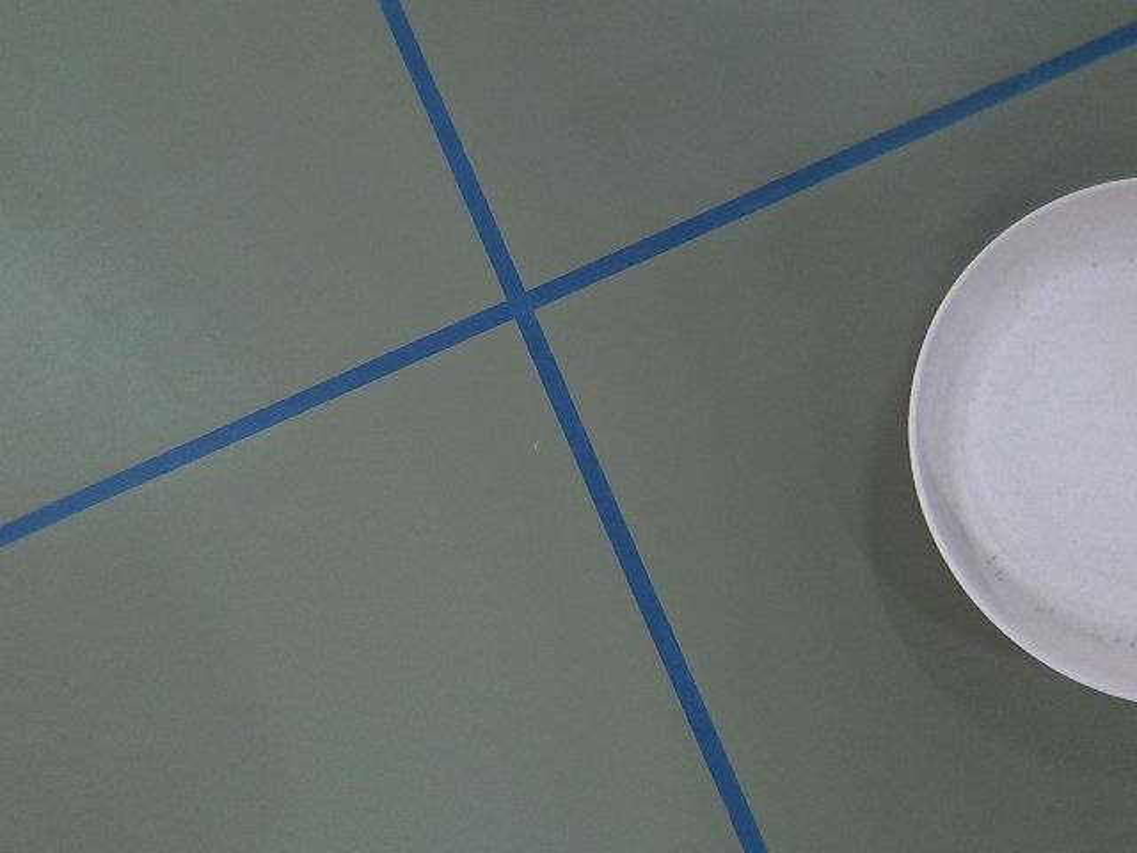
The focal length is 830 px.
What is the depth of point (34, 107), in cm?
43.2
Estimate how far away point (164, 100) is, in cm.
42.7
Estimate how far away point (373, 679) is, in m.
0.394
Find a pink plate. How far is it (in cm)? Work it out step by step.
Location: (1050, 446)
Edges: (1022, 219), (1022, 647)
Span in the image = 647 − 219 = 428 px
Actual span ≈ 18.7 cm
Distance from the camera = focal length × actual span / span in the image = 830 × 18.7 / 428 = 36.3 cm
